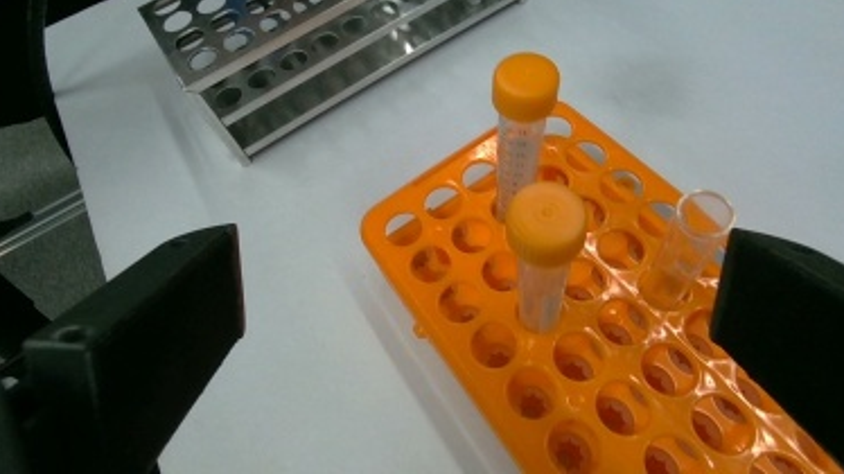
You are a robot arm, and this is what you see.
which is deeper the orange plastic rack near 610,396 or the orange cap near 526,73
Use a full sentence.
When the orange plastic rack near 610,396 and the orange cap near 526,73 are compared by camera distance, the farther is the orange plastic rack.
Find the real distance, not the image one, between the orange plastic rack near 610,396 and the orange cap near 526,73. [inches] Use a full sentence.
From the orange plastic rack near 610,396 to the orange cap near 526,73 it is 4.6 inches.
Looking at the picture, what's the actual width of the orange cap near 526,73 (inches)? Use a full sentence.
To grasp the orange cap near 526,73, the gripper must open about 0.8 inches.
